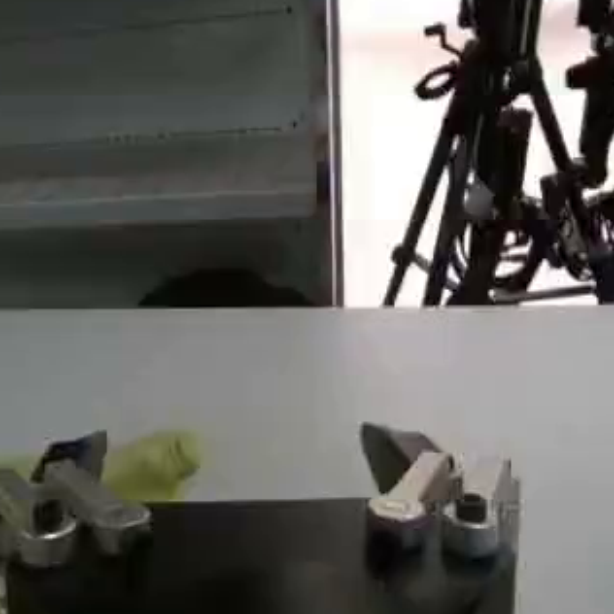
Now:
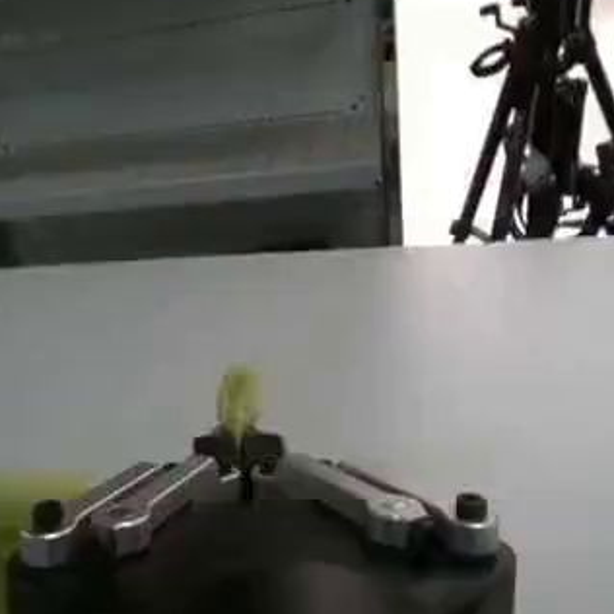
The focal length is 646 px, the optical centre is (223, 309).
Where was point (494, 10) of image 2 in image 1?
[439, 31]
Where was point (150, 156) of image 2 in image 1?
[74, 168]
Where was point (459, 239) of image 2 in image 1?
[400, 269]
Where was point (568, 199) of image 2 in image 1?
[511, 234]
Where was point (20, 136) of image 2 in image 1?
out of view
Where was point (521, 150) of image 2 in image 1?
[464, 180]
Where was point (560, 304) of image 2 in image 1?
[491, 396]
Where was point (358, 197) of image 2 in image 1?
[294, 220]
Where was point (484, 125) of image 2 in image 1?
[428, 153]
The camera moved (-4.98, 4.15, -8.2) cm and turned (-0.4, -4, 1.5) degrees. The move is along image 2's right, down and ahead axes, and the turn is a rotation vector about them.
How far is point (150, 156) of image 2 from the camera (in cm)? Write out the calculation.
Same point in image 1: (74, 168)
Lens distortion: small
With the camera's turn undone = (74, 168) rotated by (0.4, 4, -1.5) degrees = (117, 169)
Parallax in x = 117 - 150 = -33 px
Pixels from centre = 117 - 223 = -106 px
Depth = (focal length · move right - pixels from centre · move ahead) / parallax = (646 · (-4.98) - (-106) · (-8.2)) / (-33) = (-3217.08 - 869.2) / (-33) = -4086.28 / (-33) = 123.8 cm
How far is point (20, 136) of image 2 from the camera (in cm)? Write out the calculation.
Same point in image 1: out of view, so can't triangulate
Depth ≈ 146.2 cm
